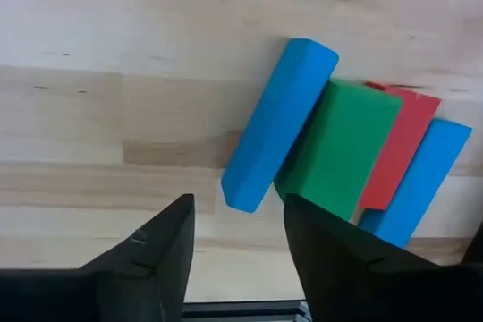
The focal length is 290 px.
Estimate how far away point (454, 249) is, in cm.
18.8
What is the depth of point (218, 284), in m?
0.19
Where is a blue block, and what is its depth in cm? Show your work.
Location: (308, 61)
Opposite edges: (234, 208), (317, 43)
Size in pixels = sqrt((317 - 234)^2 + (208 - 43)^2) = 185 px
True size: about 7.7 cm
Depth = focal length * true size / size in pixels = 290 * 7.7 / 185 = 12.1 cm
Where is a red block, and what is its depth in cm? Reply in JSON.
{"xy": [419, 106], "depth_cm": 12.8}
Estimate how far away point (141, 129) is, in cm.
14.1
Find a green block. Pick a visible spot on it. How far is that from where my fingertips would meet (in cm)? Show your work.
Where the fingertips would meet: pixel (246, 208), depth: about 10.9 cm
Green block: pixel (326, 169), depth: about 12.4 cm
Ahead = object depth - fingertip depth = 12.4 - 10.9 = 1.5 cm
Right of the fingertips: about 3.5 cm
Down from the fingertips: about -1.4 cm
Distance = sqrt(ahead^2 + right^2 + down^2) = sqrt(1.5^2 + 3.5^2 + (-1.4)^2) = 4.1 cm
